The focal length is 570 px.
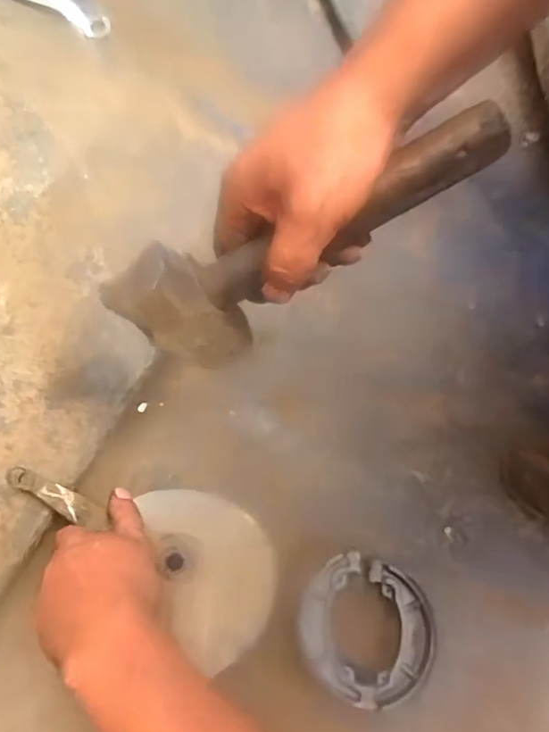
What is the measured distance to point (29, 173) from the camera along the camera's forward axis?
569 mm

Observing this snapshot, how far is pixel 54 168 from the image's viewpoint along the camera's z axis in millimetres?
571

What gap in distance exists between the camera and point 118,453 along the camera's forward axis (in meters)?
0.522

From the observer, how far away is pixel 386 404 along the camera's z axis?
58.2 cm

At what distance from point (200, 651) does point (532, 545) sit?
1.083ft

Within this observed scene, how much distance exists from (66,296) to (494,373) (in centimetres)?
43.4

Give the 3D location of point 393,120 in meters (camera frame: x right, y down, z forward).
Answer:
(0.058, -0.123, 0.296)

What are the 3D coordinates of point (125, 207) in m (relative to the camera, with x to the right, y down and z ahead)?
(-0.154, -0.161, 0.569)

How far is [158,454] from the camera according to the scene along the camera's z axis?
0.533 metres

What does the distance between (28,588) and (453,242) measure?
1.822 feet

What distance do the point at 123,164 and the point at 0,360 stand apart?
0.239 m

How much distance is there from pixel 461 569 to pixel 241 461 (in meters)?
0.225

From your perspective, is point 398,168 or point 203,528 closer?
point 398,168

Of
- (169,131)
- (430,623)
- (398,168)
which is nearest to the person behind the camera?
(398,168)

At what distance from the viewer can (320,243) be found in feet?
1.000

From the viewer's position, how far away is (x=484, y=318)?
0.637 m

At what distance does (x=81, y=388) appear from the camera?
0.512 meters

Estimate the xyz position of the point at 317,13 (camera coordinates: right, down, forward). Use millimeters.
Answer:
(49, -436, 721)

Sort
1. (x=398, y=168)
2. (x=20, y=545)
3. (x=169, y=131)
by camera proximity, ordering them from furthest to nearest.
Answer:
(x=169, y=131) → (x=20, y=545) → (x=398, y=168)

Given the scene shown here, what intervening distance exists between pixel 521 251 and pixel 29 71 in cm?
57.6

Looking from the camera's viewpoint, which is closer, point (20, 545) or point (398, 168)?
point (398, 168)

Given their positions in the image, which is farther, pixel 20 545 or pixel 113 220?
pixel 113 220

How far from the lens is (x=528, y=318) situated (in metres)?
0.636
